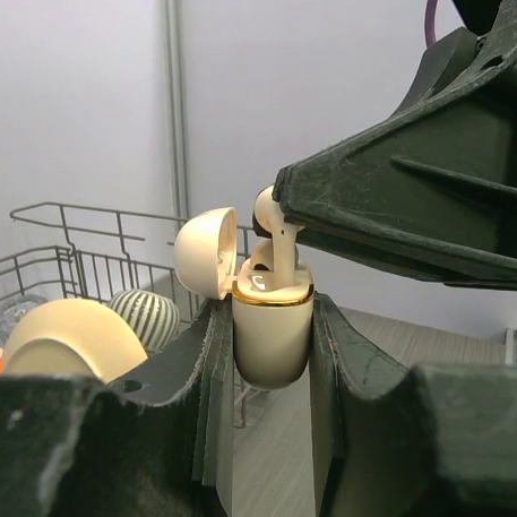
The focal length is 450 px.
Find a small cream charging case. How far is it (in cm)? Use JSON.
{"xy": [272, 319], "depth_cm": 11.4}
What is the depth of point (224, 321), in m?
0.114
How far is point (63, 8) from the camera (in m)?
0.717
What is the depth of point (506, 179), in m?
0.141
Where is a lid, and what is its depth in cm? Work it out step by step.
Position in the image: (206, 244)
Opposite edges: (205, 212), (205, 296)
Apparent span = 296 - 212 = 84 px
Physical span: about 2.4 cm
Depth = focal length * physical span / apparent span = 450 * 2.4 / 84 = 12.9 cm
